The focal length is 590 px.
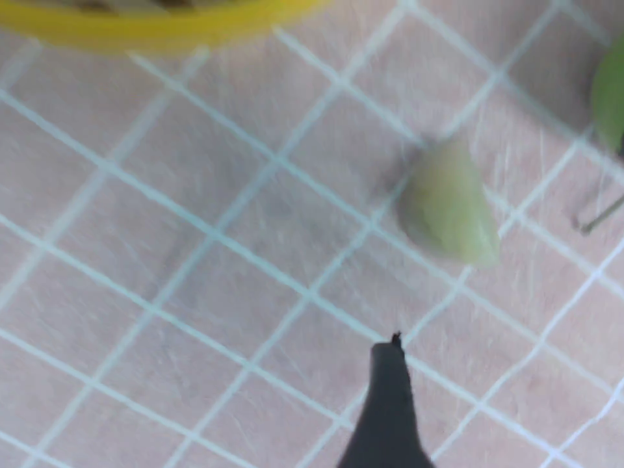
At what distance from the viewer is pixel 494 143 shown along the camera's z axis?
0.248 meters

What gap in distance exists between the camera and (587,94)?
25.1 cm

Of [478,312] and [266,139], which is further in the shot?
[478,312]

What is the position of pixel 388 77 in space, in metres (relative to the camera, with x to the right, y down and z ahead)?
(0.030, -0.062, 0.237)

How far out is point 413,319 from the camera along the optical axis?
0.255 m

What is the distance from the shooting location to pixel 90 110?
22.0 centimetres

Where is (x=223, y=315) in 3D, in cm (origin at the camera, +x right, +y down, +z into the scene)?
(-3.6, 3.4, 24.1)

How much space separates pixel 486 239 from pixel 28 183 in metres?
0.182

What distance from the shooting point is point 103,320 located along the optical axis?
0.765ft

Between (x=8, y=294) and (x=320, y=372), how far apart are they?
0.129 m

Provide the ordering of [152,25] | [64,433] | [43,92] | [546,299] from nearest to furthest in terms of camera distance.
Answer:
[152,25] < [43,92] < [64,433] < [546,299]

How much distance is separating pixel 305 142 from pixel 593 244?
0.135 m

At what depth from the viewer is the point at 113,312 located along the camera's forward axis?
9.19 inches

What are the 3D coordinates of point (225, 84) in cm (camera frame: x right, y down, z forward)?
(-3.3, -5.7, 22.7)

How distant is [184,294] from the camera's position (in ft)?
0.777

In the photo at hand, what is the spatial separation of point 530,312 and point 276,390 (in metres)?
0.117

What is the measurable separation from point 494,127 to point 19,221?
0.192 meters

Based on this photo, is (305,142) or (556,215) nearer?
(305,142)

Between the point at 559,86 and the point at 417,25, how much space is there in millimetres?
66

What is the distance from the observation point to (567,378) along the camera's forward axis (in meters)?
0.272

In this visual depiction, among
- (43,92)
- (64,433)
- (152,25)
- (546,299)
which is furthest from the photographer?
(546,299)

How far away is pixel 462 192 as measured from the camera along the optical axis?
0.233 metres
